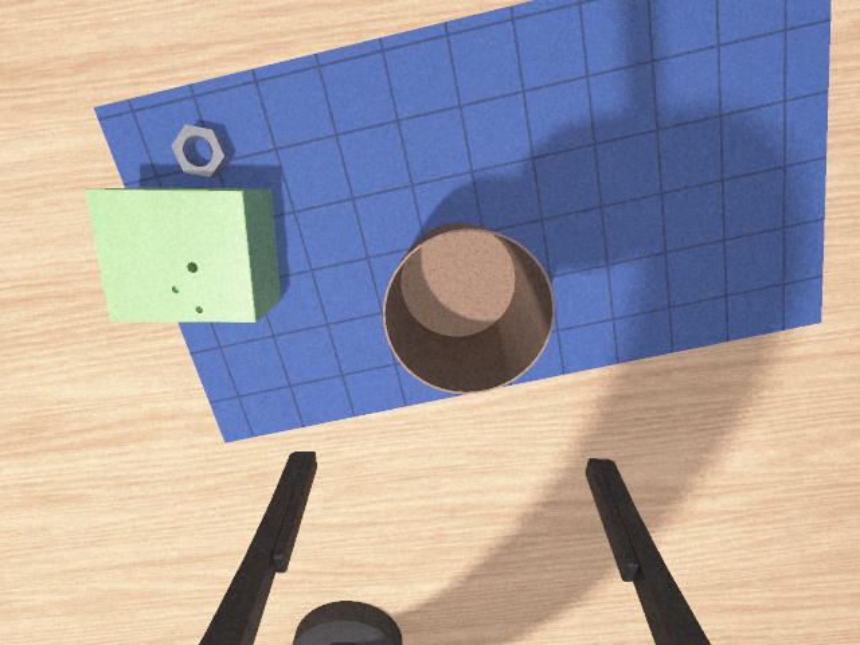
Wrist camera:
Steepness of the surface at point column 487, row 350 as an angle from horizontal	87°
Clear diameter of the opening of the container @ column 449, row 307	81 millimeters
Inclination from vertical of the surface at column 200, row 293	90°
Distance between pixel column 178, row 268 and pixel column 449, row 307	157 millimeters
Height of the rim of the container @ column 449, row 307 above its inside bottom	76 millimeters
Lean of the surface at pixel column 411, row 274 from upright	90°
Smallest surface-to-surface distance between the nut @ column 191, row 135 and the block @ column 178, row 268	6 millimeters
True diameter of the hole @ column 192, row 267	6 millimeters
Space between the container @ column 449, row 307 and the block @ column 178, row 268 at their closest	74 millimeters
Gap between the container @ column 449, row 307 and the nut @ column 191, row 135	116 millimeters
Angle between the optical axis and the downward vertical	17°
